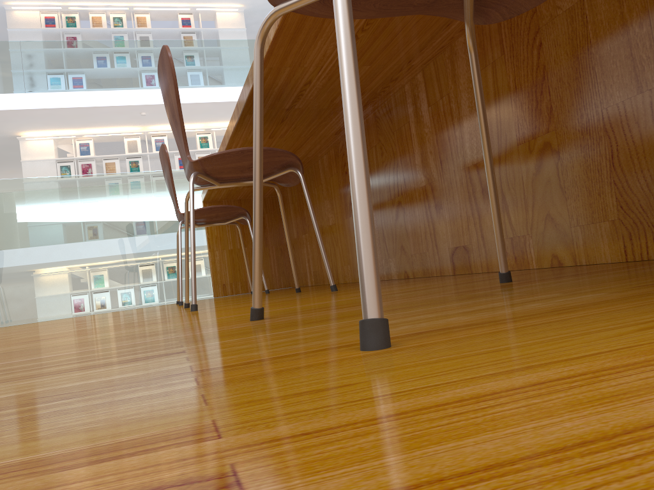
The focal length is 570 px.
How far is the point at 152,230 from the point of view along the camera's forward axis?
3.21 m

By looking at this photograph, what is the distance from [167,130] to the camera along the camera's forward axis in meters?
9.03

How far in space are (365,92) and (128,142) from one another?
811 cm

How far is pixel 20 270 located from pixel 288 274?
4.70ft

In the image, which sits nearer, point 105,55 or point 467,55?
point 467,55

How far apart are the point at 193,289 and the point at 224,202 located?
77.8 inches

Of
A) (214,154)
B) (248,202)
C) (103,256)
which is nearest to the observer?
(214,154)

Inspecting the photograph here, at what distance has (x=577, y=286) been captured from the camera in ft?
1.86

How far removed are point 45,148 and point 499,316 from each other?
9486 mm

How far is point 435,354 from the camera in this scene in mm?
267

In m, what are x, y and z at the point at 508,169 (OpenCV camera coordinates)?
(0.39, -0.16, 1.21)

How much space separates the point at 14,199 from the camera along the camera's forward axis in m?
2.98

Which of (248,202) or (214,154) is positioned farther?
(248,202)

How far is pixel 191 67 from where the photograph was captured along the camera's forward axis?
27.2 ft

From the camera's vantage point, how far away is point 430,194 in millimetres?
1564

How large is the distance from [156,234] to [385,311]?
2848 mm

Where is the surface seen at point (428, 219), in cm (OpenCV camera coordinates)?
(29, -7, 159)

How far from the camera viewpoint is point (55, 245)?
3028mm

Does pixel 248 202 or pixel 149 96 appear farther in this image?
pixel 149 96

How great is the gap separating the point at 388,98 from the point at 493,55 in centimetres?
55

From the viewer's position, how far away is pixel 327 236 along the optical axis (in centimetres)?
254

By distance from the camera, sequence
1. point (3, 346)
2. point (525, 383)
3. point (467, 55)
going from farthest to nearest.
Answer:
point (467, 55) → point (3, 346) → point (525, 383)

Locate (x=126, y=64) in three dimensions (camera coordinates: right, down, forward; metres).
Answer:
(-2.84, -2.57, 8.03)
